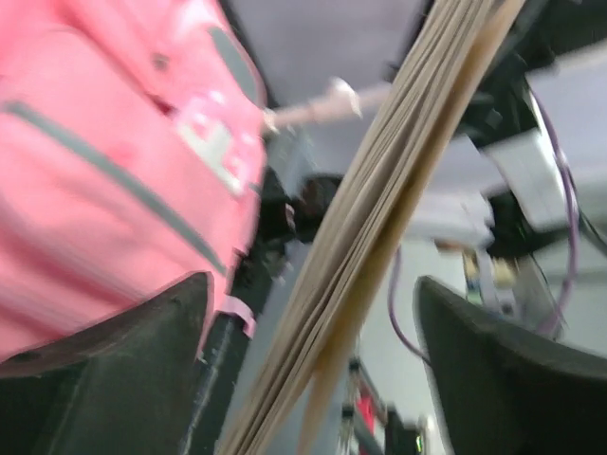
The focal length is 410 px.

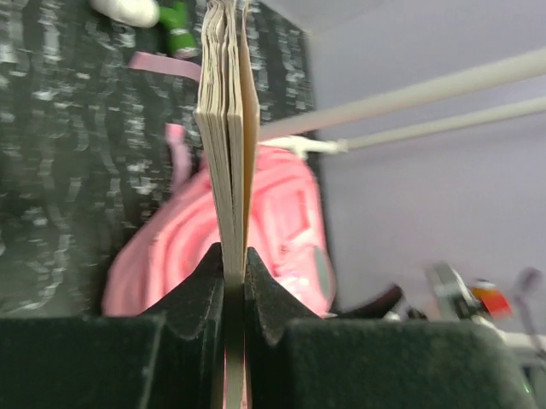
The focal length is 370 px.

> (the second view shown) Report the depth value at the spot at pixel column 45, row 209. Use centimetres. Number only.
34.9
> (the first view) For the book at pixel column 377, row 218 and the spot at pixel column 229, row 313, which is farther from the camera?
spot at pixel column 229, row 313
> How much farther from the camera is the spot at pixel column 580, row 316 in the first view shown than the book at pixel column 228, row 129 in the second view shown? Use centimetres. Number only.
182.0
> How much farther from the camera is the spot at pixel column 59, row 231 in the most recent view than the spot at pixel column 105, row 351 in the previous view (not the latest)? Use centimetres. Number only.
28.0
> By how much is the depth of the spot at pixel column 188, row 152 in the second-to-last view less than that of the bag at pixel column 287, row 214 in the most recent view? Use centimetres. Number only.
22.9
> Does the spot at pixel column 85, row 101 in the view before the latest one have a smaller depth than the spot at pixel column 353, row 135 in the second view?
Yes
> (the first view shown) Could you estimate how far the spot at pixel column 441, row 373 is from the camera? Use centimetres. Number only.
11.1
